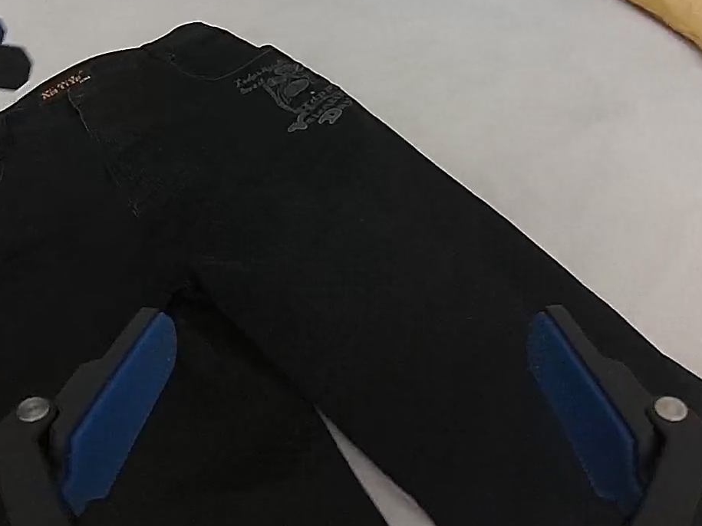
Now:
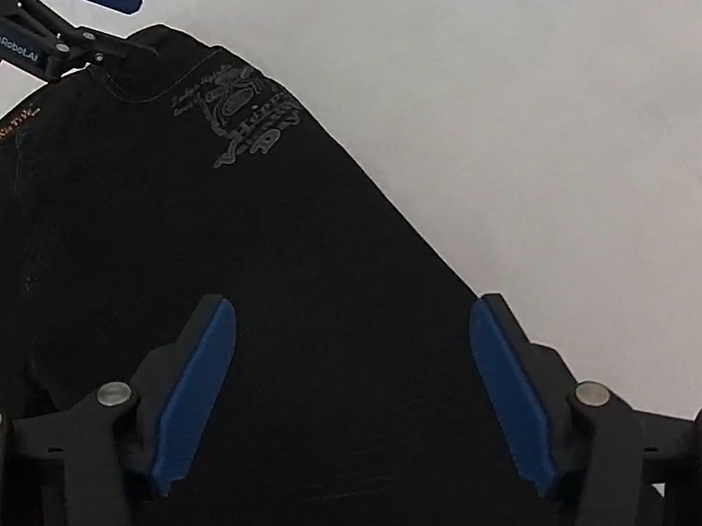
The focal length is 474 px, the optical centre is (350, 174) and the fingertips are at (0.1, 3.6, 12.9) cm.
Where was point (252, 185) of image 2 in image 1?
[323, 148]
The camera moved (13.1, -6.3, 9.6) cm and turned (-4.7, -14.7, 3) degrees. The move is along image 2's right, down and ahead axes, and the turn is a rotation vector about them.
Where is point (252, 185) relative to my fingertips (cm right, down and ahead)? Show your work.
Match in image 1: (323, 148)
Lens distortion: small
With the camera's turn undone = (323, 148) rotated by (4.7, 14.7, -3) degrees = (444, 106)
Parallax in x = 444 - 252 = 192 px
Pixels from centre = 444 - 350 = 94 px
Depth = (focal length * move right - pixels from centre * move ahead) / parallax = (474 * 13.1 - 94 * 9.6) / 192 = (6209.4 - 902.4) / 192 = 5307 / 192 = 27.6 cm
Right of the camera = (x - centre x) * depth / focal length = (252 - 350) * 27.6 / 474 = -5.7 cm
Down from the camera = (y - centre y) * depth / focal length = (185 - 174) * 27.6 / 474 = 0.6 cm
From the fingertips = (right, down, depth) - fingertips = (-5.7, 0.6, 27.6) - (0.1, 3.6, 12.9) = (-5.8, -3.0, 14.7) cm
Between the fingers? no
